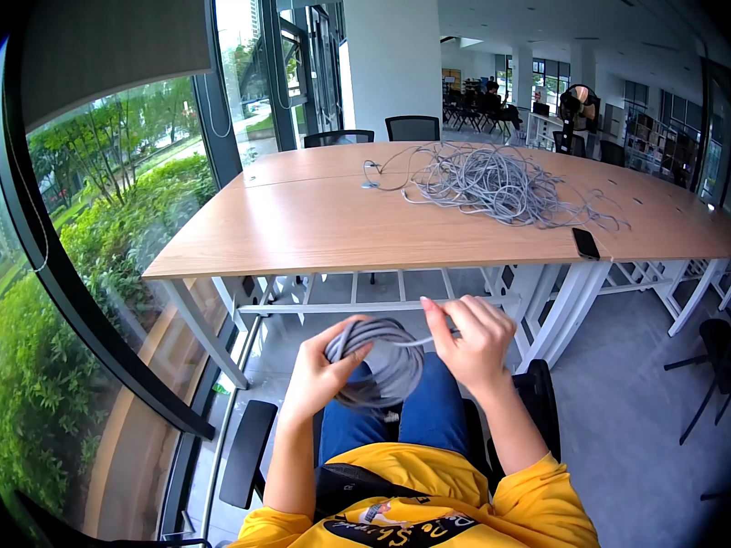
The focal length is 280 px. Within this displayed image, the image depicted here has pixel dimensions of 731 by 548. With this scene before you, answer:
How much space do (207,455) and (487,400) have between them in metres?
1.294

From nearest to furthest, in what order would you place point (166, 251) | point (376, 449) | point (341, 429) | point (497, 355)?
point (497, 355), point (376, 449), point (341, 429), point (166, 251)

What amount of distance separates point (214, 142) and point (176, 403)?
1262mm

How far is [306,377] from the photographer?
0.263m

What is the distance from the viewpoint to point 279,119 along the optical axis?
7.270 feet

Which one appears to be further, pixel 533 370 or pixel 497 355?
pixel 533 370

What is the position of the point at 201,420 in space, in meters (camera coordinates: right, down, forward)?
(-0.725, 0.646, 0.964)

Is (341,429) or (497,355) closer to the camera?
(497,355)

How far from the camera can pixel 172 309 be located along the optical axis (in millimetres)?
1296

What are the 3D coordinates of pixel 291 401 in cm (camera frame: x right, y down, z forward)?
(-7.6, 13.1, 26.3)

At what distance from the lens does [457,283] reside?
6.581ft

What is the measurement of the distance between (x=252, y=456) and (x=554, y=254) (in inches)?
32.66

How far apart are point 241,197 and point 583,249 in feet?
4.053

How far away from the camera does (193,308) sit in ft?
2.894

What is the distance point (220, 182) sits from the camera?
134.9 centimetres

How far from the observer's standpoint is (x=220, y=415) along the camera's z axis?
3.415 ft

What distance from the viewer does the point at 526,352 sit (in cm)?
104.5

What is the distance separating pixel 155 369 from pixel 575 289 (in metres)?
1.777

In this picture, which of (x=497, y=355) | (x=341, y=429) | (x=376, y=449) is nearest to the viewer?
(x=497, y=355)

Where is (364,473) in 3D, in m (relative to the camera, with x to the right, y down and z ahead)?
(-0.002, 0.329, 0.379)

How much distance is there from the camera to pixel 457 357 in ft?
0.821

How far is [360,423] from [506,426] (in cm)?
37.0
